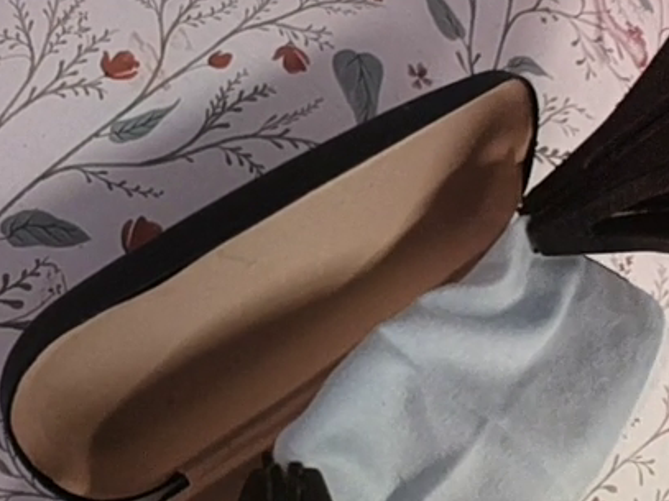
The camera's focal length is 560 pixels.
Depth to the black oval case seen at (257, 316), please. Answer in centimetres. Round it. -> 12 cm.
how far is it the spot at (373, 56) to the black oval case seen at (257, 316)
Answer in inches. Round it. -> 4 in.
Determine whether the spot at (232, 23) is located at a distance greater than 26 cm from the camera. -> No.
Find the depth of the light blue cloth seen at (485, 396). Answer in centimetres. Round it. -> 12 cm.
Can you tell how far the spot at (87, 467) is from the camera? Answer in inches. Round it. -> 4 in.
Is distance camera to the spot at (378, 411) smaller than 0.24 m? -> Yes.
